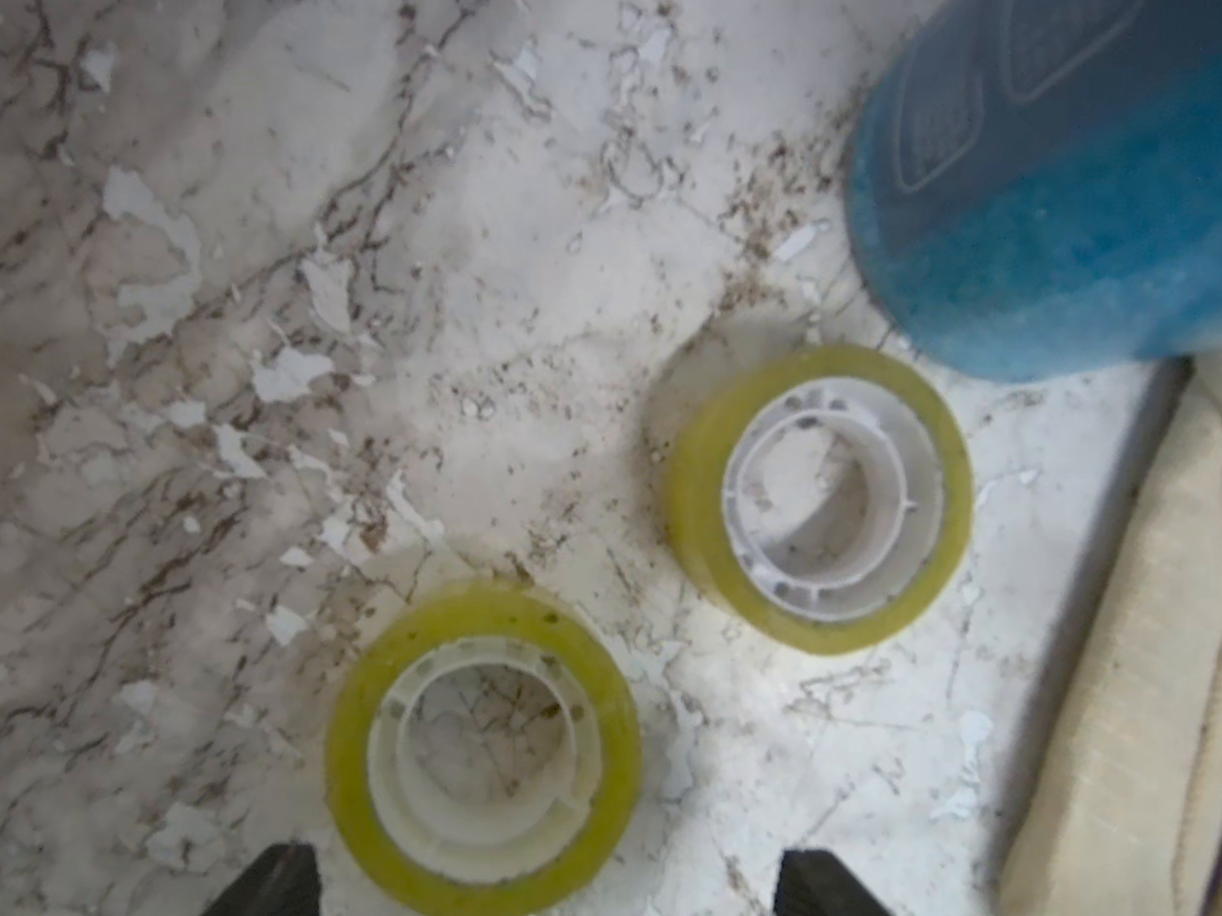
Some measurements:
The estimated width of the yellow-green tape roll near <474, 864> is 50 millimeters.
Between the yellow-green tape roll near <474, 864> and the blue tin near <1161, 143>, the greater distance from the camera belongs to the yellow-green tape roll.
